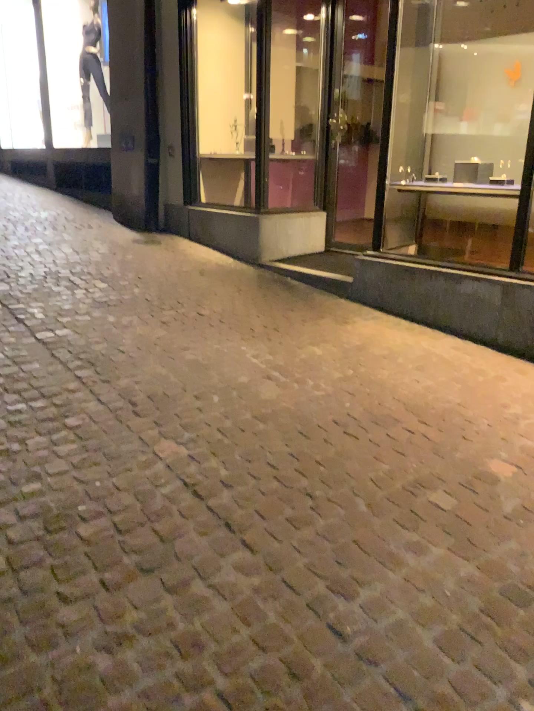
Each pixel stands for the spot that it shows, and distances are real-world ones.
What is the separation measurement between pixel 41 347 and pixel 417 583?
7.78 ft

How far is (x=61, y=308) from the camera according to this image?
12.9 ft

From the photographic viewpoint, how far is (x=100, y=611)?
1619 mm

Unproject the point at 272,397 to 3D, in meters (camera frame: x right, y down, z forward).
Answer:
(0.03, 0.24, 2.92)

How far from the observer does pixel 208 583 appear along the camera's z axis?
176 centimetres

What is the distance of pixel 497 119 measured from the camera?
14.3 ft

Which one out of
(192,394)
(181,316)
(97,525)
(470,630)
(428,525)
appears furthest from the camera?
(181,316)

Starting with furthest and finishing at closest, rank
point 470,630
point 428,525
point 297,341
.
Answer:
point 297,341 → point 428,525 → point 470,630

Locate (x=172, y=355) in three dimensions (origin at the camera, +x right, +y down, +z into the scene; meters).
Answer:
(-0.53, 0.04, 3.33)

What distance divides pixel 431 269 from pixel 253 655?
3.17 meters

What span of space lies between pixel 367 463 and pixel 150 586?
1.05 m

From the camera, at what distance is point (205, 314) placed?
4090 millimetres

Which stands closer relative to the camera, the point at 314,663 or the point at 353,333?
the point at 314,663

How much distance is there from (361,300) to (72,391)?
8.24 ft

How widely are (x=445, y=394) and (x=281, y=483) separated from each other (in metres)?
1.25

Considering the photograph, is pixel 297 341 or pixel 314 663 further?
pixel 297 341

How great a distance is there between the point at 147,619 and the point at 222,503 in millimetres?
574

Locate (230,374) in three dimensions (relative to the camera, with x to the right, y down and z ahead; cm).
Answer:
(-19, 14, 314)

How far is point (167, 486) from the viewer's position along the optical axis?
2195mm

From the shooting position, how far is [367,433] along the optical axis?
2.66 meters

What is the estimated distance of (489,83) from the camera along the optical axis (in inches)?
172

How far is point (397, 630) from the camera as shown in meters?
1.65

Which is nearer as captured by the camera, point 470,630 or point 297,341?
point 470,630
